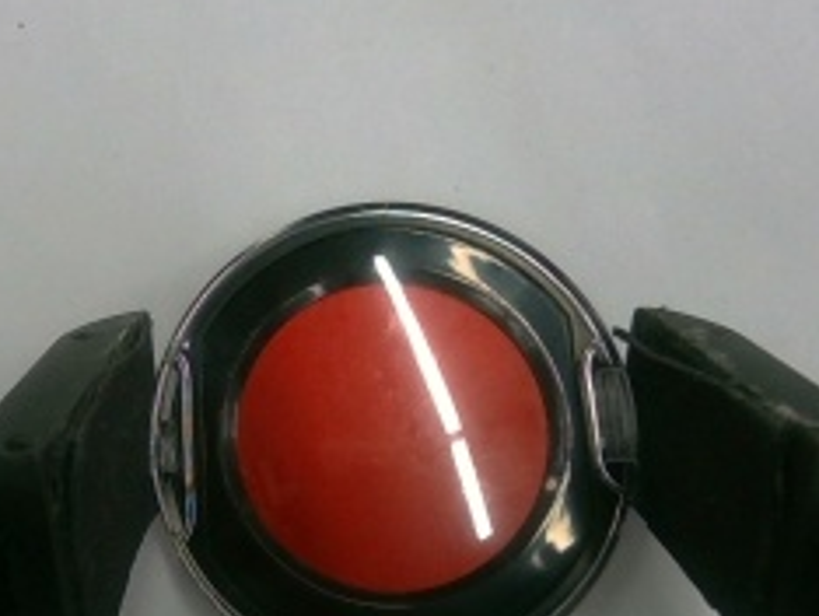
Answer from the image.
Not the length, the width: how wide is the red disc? Maybe 3.4cm.
